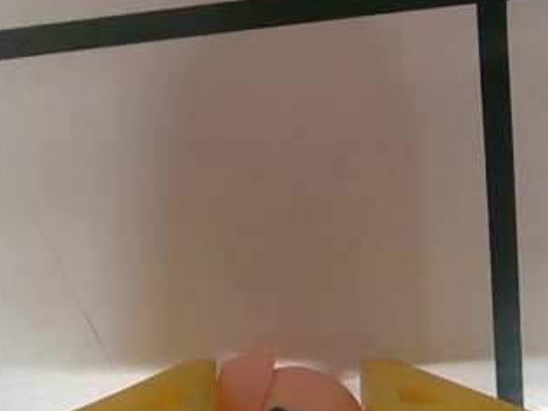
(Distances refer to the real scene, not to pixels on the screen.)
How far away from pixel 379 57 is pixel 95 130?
4.0 cm

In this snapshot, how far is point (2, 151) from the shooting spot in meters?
0.095

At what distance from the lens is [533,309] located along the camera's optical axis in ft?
0.328

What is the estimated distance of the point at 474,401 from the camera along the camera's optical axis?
7.8 centimetres

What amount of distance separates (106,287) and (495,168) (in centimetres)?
5.8

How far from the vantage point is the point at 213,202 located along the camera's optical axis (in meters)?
0.096

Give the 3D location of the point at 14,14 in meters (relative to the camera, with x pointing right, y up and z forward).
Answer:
(-0.035, 0.025, 0.089)

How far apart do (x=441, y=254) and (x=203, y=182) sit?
0.116ft

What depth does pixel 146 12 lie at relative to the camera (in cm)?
8.8

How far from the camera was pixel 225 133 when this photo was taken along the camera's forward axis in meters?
0.093

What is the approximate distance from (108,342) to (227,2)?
53 mm

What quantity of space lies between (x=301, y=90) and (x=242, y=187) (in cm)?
1.6

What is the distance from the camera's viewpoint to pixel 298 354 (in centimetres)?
10.3

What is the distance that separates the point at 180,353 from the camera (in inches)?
4.07

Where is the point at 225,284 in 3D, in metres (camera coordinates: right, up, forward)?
(-0.007, -0.011, 0.100)

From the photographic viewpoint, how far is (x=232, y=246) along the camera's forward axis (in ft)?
0.322

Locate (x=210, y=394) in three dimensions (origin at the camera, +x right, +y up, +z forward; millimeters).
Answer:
(-7, -22, 82)
